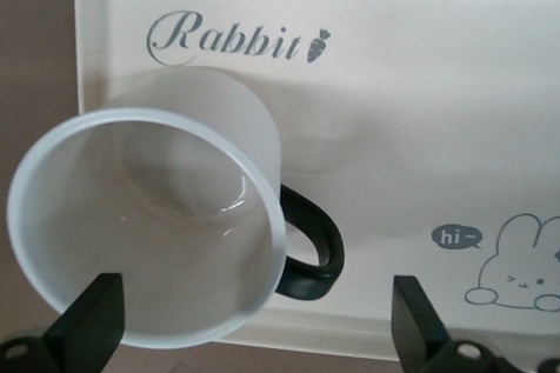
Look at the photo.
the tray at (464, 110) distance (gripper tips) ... 13.4 cm
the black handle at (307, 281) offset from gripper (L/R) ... right 1.9 cm
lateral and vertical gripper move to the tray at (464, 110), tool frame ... right 9.8 cm, up 6.5 cm
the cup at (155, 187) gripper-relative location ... left 5.8 cm, up 2.4 cm, forward 7.6 cm
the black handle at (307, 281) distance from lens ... 17.9 cm
